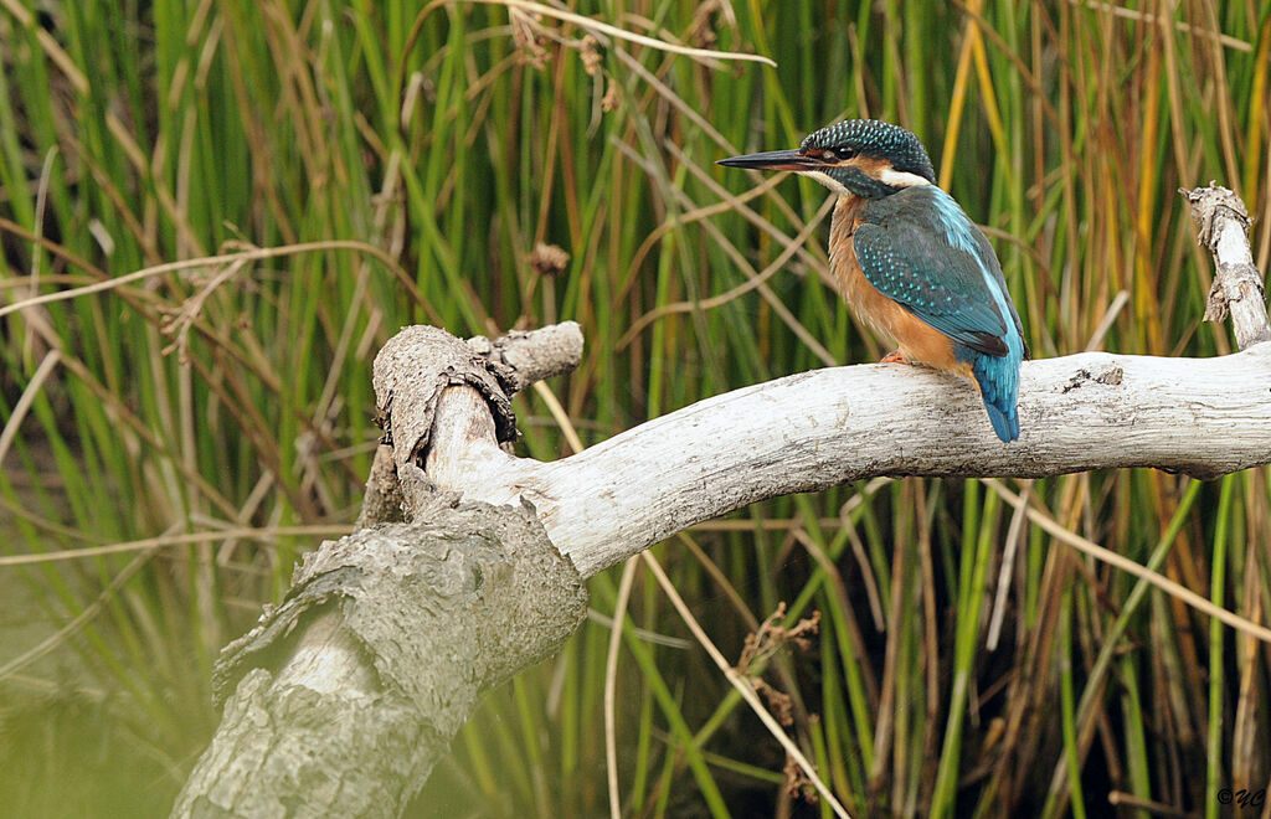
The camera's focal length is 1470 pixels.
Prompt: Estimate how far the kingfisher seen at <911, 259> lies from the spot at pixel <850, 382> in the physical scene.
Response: 7.1 centimeters

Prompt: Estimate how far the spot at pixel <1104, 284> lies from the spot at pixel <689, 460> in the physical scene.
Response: 25.8 centimeters

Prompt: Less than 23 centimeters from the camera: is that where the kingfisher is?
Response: no

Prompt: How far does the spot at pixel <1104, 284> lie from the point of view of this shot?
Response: 61.4 centimeters

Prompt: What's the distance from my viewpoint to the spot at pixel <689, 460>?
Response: 44.3 centimeters

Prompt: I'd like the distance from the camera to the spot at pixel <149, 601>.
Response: 73.1 centimeters

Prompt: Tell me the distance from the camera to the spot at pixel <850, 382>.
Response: 47.0 centimeters

